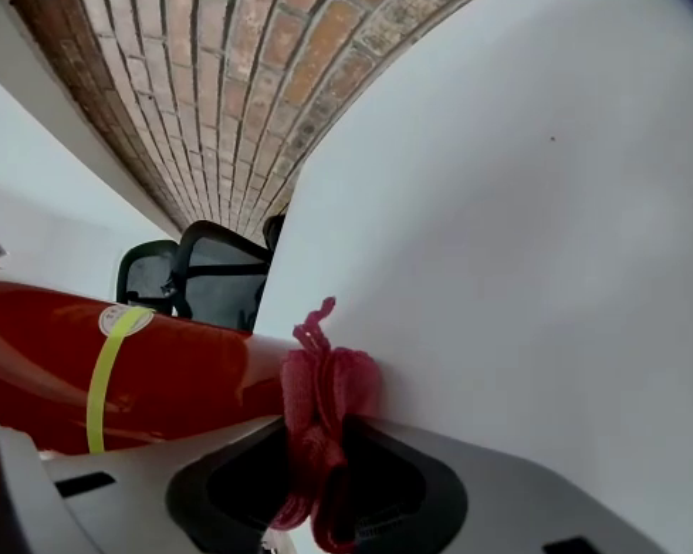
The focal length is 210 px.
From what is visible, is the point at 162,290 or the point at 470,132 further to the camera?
the point at 162,290

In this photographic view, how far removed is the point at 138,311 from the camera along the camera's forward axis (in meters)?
0.106

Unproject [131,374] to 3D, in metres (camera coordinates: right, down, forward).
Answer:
(-0.125, 0.052, 0.080)

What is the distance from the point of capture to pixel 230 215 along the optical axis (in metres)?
1.151

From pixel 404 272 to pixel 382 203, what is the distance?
0.239 feet

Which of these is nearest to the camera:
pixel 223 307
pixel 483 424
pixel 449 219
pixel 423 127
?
pixel 483 424

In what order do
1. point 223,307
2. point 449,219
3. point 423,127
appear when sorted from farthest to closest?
point 223,307 > point 423,127 > point 449,219

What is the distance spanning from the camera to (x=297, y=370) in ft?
0.294

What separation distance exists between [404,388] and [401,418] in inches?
0.63

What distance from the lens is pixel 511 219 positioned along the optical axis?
0.288 ft

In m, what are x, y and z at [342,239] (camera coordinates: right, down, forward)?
(-0.003, -0.039, 0.221)

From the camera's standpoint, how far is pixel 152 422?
7.3 cm

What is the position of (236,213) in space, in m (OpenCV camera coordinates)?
(-0.608, -0.374, 1.113)

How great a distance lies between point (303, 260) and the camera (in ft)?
1.021

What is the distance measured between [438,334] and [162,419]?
0.511ft

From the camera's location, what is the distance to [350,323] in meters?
0.165

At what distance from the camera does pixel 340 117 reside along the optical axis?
0.399 metres

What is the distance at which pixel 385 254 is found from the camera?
15.6cm

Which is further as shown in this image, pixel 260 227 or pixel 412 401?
pixel 260 227

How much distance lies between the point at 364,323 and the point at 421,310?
1.88 inches

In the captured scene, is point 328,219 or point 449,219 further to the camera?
point 328,219

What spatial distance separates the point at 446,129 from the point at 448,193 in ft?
0.194

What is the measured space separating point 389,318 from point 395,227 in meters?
0.067
